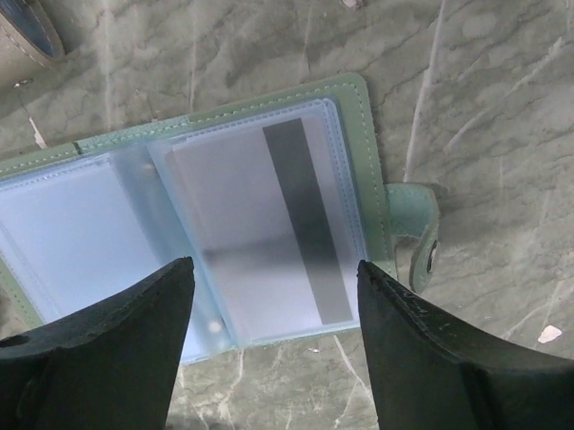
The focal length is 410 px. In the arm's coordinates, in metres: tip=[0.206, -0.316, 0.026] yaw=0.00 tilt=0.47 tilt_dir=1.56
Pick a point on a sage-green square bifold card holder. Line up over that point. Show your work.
Sage-green square bifold card holder: pixel (240, 187)
Going straight down, the gripper lands at: (275, 257)
Error right in the picture ~ -0.012 m
Error up in the picture ~ 0.029 m
Picture right, in the arm's axes = (cos(yaw), sin(yaw)) = (cos(0.00), sin(0.00)) = (1.000, 0.000)
Picture up, in the arm's axes = (-sin(yaw), cos(yaw)) = (0.000, 1.000)
Move = error right * picture right + error up * picture up = -0.012 * (1.000, 0.000) + 0.029 * (0.000, 1.000) = (-0.012, 0.029) m
Target = tip + move = (0.206, -0.316) + (-0.012, 0.029) = (0.194, -0.287) m
Distance to move = sqrt((-0.012)**2 + 0.029**2) = 0.031 m
Lined up already (within 0.02 m)? 0.031 >= 0.02, so no
